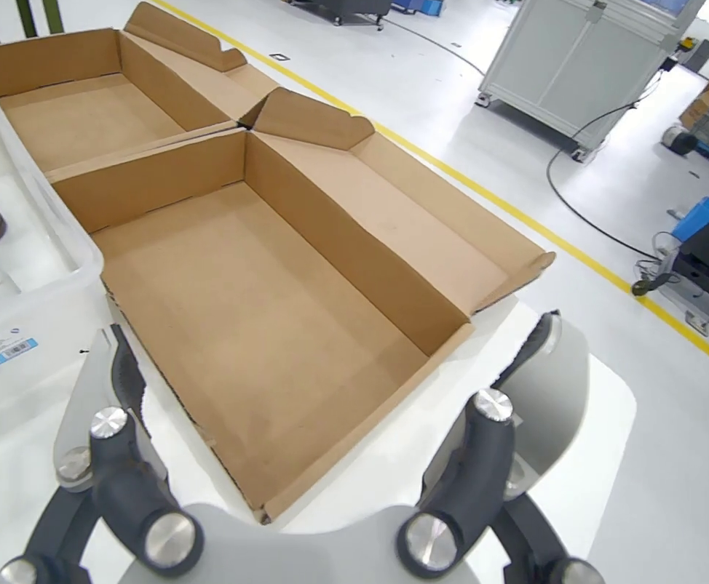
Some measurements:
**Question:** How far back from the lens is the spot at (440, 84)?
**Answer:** 291.7 centimetres

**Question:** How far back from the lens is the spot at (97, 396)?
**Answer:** 8.5 centimetres

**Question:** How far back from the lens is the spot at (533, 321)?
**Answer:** 43.5 centimetres

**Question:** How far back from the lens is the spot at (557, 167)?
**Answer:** 239.3 centimetres

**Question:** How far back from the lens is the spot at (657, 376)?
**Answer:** 141.1 centimetres

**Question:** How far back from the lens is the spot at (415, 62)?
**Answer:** 315.9 centimetres

